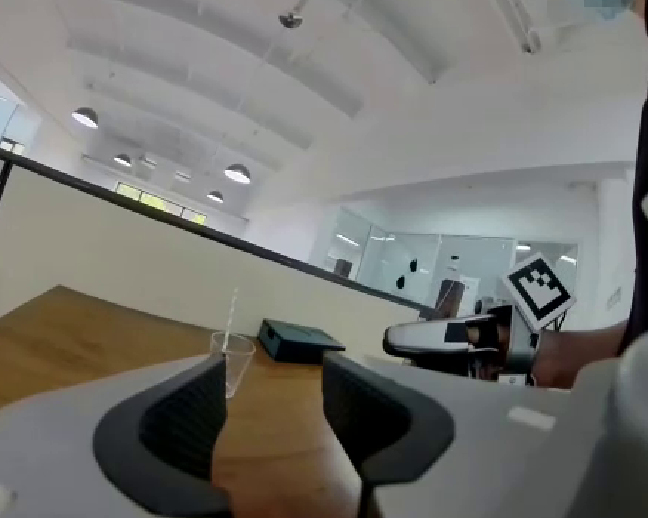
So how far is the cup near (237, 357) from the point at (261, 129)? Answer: 474 cm.
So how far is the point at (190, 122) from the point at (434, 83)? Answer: 461 cm.
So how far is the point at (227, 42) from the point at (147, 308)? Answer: 373 cm.
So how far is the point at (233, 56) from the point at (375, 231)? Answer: 415 cm.
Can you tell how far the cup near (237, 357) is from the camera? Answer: 33 cm.
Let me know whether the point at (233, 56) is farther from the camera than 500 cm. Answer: Nope.
